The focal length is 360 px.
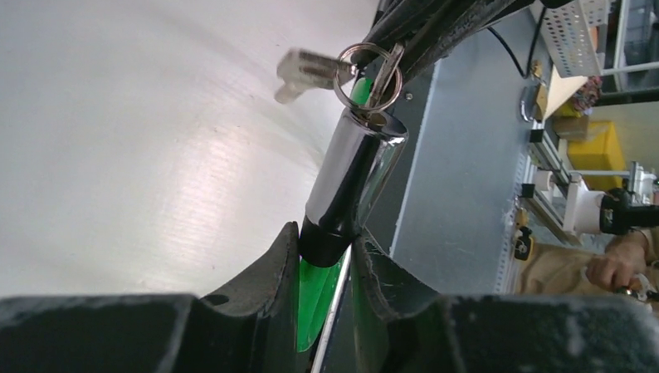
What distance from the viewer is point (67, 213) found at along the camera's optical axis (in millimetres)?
204

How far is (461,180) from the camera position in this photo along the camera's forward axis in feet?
1.743

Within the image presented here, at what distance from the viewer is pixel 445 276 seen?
1.675 ft

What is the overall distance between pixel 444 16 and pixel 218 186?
0.710 ft

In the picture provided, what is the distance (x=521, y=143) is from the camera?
705 millimetres

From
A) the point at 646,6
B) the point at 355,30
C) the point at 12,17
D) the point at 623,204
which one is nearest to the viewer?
the point at 12,17

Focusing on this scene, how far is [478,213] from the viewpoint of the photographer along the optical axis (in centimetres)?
58.1

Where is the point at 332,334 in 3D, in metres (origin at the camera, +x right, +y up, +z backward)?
(0.003, -0.148, -0.356)

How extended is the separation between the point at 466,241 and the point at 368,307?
1.709 feet

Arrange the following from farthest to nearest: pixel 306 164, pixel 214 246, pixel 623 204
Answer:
1. pixel 623 204
2. pixel 306 164
3. pixel 214 246

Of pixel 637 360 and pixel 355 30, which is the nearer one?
pixel 637 360

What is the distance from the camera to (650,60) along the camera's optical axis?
3208 millimetres

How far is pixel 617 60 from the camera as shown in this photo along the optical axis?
3.368m

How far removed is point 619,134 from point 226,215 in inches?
176.65

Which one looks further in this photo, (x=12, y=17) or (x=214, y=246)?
(x=214, y=246)

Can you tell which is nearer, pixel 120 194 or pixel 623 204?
pixel 120 194

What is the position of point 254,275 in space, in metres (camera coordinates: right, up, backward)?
(-0.019, -0.023, -0.091)

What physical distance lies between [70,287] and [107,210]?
0.048 metres

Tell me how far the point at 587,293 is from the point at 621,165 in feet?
12.041

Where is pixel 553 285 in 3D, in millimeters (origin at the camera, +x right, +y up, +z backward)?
(571, -252, -901)

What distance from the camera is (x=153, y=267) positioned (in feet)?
0.783

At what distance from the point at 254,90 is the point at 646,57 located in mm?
4334

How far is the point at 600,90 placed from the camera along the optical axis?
127.83 inches
